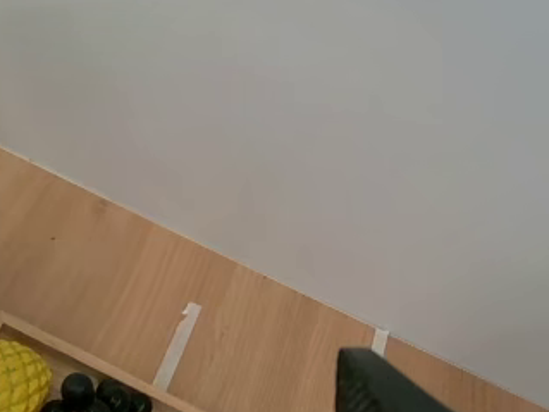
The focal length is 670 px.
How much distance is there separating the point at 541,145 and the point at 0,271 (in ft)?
1.307

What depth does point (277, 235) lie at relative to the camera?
0.553 meters

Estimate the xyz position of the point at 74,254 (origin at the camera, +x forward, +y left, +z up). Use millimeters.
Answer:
(544, 166, -40)

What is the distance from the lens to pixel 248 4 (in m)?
0.399

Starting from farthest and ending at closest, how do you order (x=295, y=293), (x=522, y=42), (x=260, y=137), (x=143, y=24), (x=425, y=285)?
(x=295, y=293)
(x=425, y=285)
(x=260, y=137)
(x=143, y=24)
(x=522, y=42)

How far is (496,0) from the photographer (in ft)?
1.167

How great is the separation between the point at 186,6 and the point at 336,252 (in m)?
0.235

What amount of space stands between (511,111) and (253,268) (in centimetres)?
27.4

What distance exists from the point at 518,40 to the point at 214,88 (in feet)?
0.639

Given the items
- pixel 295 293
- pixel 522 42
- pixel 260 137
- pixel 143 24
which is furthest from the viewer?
pixel 295 293

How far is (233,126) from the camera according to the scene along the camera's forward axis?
47.6cm

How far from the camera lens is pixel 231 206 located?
0.542 meters

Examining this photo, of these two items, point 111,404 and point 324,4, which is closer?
point 324,4

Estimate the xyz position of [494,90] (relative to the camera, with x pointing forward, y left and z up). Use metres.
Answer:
(0.395, -0.127, 0.067)

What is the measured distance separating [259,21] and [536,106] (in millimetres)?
170

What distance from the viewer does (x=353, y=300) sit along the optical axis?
1.926 feet

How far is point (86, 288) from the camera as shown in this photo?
0.530m

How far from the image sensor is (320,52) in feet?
1.344

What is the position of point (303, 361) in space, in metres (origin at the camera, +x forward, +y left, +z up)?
(0.561, -0.023, -0.129)

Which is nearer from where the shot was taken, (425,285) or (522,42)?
(522,42)

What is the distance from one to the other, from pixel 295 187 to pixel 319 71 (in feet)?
0.360

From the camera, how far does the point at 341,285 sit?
0.577 metres

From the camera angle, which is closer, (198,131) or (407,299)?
(198,131)
